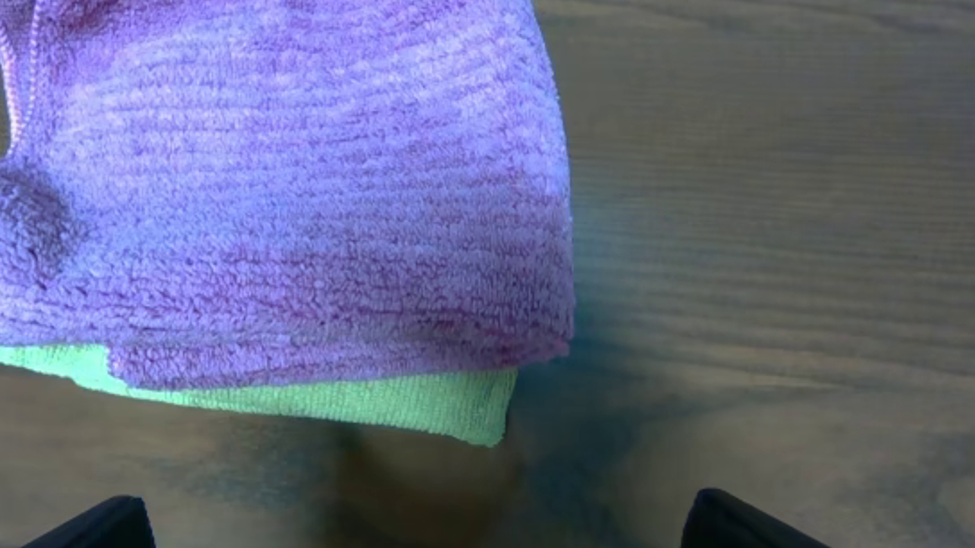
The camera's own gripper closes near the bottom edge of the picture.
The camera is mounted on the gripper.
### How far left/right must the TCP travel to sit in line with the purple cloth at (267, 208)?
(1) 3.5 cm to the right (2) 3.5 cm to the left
2

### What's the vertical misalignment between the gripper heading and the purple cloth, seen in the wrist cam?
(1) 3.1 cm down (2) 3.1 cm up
2

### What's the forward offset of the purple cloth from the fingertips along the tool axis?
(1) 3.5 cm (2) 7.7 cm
2

